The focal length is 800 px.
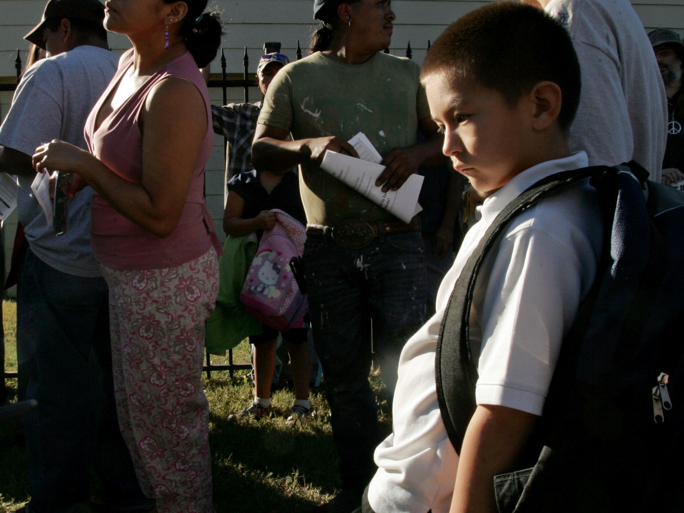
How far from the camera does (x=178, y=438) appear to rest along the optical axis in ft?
8.48

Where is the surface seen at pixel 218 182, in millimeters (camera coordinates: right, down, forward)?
(-1525, -909, 9809)

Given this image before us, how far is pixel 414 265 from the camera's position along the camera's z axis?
3145 millimetres

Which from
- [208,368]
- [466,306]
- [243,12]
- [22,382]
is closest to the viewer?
[466,306]

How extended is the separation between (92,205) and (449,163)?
236cm

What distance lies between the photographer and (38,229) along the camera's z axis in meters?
2.98

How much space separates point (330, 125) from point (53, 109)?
1.06 metres

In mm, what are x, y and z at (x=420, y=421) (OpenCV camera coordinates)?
(141, 299, 1464)

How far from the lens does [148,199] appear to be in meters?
2.33

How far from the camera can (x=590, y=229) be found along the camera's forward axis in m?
1.28

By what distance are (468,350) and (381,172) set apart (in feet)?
5.70

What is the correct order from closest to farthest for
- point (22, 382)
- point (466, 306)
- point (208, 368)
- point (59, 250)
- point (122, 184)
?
1. point (466, 306)
2. point (122, 184)
3. point (59, 250)
4. point (22, 382)
5. point (208, 368)

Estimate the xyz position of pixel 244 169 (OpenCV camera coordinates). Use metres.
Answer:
(-0.62, -0.56, 5.10)

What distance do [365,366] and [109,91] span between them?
1.44m

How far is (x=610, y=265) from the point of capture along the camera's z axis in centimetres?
121

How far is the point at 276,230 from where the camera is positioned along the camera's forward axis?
4.72 meters

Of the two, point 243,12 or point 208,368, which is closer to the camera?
point 208,368

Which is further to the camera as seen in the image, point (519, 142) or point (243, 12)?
point (243, 12)

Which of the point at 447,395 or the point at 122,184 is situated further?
the point at 122,184

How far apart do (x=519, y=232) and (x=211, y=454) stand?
3085mm

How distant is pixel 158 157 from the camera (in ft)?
7.62

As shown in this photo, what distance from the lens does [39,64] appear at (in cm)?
295

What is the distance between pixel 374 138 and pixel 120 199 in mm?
1185
